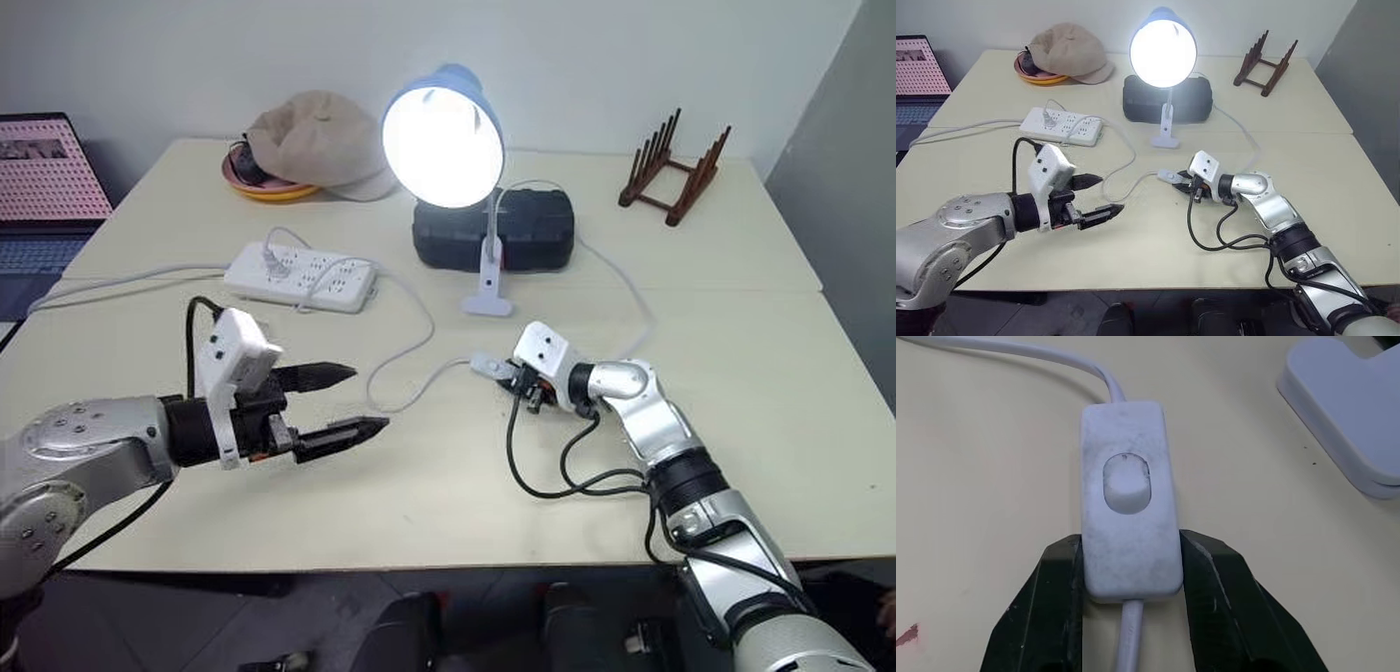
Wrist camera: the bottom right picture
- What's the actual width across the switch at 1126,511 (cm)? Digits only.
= 1.1
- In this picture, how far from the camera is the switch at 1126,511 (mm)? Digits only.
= 91
